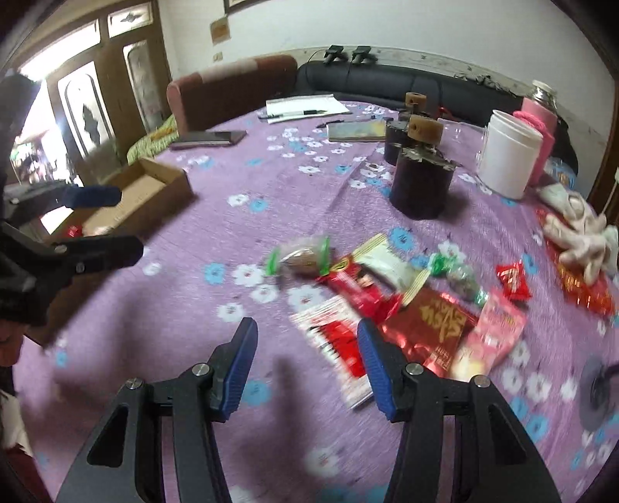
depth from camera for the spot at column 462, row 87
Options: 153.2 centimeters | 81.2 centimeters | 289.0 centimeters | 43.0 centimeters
81.2 centimeters
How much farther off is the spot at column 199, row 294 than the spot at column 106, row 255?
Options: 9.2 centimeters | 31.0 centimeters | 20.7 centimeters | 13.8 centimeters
9.2 centimeters
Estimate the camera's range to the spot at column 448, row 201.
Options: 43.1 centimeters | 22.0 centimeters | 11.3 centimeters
22.0 centimeters
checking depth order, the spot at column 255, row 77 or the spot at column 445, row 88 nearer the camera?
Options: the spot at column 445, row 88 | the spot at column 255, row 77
the spot at column 445, row 88
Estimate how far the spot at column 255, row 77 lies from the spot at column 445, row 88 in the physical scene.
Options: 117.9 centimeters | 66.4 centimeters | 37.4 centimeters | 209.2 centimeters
117.9 centimeters
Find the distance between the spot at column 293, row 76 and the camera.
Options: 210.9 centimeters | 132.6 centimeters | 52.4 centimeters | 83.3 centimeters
132.6 centimeters
